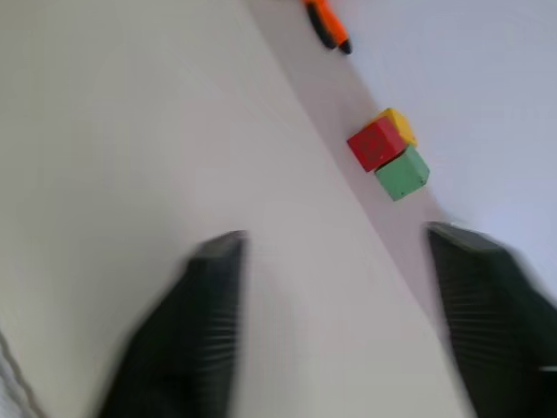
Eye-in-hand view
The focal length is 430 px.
Estimate depth: the point at x=15, y=373. Answer in cm. Number only.
13.7
What depth does the camera see the point at x=32, y=359 at (cm)? Number only.
14.2
How far does the point at x=441, y=296 lie from the point of view of this shot (cm)? Number only.
9.2
Which one is closer up, the point at x=10, y=416 or the point at x=237, y=255?
point at x=237, y=255
